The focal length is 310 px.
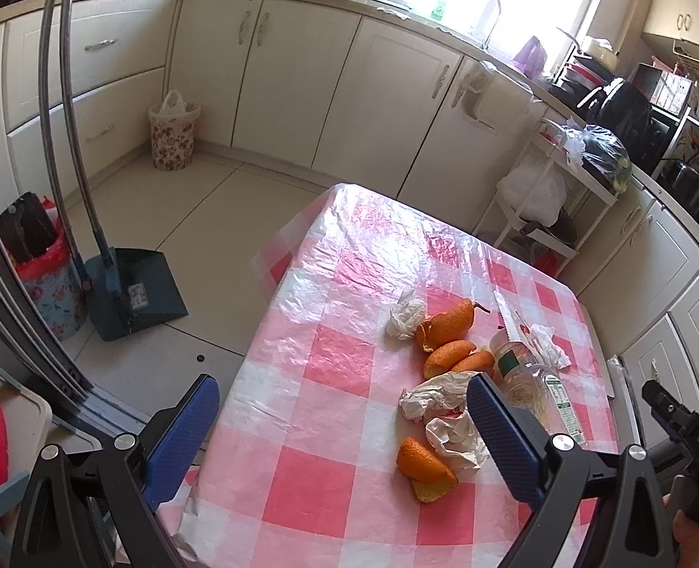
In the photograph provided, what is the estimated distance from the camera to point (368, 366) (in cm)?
25.7

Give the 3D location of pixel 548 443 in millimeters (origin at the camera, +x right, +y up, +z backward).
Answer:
(55, -43, -64)

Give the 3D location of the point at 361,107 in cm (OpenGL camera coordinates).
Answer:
(4.7, 63.9, -98.7)

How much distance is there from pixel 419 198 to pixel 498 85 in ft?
1.88

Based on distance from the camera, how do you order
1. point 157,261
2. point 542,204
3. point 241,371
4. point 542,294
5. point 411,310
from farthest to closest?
1. point 542,204
2. point 157,261
3. point 542,294
4. point 411,310
5. point 241,371

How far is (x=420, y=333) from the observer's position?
28.1 cm

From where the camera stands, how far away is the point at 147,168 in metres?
1.02

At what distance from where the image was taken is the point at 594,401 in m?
0.32

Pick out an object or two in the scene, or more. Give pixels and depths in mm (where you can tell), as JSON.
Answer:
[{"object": "floral waste bin", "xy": [172, 135], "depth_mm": 940}, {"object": "larger crumpled tissue wad", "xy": [449, 416], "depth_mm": 220}, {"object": "red liner", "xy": [49, 257]}, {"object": "table", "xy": [324, 381], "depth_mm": 232}, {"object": "dark dustpan", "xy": [138, 291], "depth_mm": 657}, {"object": "small crumpled tissue", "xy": [407, 314], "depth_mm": 292}]

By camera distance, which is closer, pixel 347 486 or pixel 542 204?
pixel 347 486

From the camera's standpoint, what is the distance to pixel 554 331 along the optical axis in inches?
15.48

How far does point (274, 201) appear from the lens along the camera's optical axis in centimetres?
110.4

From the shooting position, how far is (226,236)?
910 millimetres

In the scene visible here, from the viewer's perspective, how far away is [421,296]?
34.4cm

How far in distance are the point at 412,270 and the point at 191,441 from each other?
32.3 cm

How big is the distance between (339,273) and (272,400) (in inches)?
6.14

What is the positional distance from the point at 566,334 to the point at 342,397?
1.287 ft

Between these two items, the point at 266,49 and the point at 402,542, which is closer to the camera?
the point at 402,542
